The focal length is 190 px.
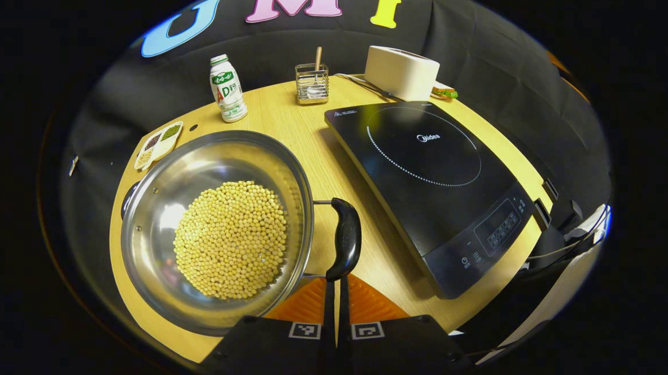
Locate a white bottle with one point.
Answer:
(229, 91)

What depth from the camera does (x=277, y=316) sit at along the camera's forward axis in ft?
0.229

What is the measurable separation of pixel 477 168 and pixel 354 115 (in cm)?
22.1

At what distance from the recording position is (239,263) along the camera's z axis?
0.177 metres

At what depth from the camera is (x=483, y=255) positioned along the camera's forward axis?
0.475 ft

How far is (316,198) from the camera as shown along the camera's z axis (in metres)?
0.249

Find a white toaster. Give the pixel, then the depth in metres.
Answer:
(402, 71), 0.343 metres

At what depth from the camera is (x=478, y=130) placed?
377mm

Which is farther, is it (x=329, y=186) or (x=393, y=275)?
(x=329, y=186)

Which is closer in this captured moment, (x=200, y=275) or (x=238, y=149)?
(x=200, y=275)

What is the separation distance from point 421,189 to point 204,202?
0.290 meters

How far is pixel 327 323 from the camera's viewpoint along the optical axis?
0.217 ft

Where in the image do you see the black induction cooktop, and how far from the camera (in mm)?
(426, 171), 213 mm

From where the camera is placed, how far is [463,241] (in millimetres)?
157

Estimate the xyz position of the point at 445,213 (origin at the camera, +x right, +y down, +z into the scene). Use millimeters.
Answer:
(126, 33, 179)

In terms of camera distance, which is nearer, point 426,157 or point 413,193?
point 413,193

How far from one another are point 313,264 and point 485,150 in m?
0.358

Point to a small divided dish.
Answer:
[159, 144]

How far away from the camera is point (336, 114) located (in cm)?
28.0

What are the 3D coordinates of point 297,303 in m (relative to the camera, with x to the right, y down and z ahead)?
(-0.021, 0.077, 0.086)

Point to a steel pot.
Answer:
(151, 210)

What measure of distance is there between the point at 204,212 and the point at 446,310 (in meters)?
0.355

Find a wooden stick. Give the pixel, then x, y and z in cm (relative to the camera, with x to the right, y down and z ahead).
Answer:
[319, 57], at (-3.9, -37.9, 35.7)
